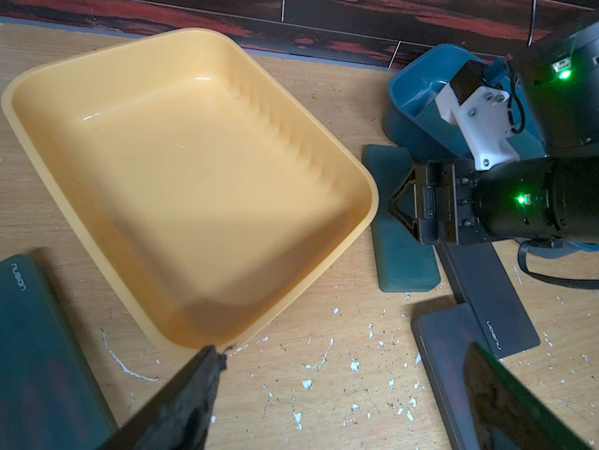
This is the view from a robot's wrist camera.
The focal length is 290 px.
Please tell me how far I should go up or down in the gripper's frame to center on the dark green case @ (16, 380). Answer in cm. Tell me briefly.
Shift 13.2 cm down.

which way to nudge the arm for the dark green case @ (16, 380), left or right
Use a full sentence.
Relative to the gripper, the dark green case @ (16, 380) is on the left.

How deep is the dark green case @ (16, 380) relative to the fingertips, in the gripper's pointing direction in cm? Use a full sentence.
Ignoring sideways offset, the dark green case @ (16, 380) is ahead of the fingertips along the gripper's pointing direction by 7.6 cm.

